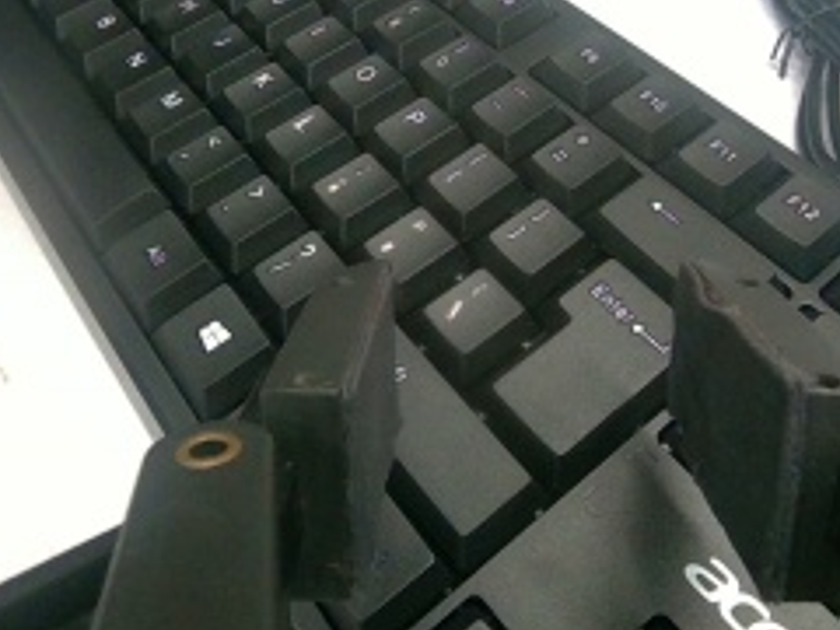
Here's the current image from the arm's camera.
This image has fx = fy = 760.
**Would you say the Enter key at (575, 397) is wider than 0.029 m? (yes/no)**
no

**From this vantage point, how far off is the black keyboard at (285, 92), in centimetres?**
~16.8 cm

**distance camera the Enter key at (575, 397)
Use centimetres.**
~12.4 cm

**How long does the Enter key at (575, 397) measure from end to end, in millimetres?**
~36 mm

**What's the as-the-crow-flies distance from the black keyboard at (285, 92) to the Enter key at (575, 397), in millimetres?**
~95 mm

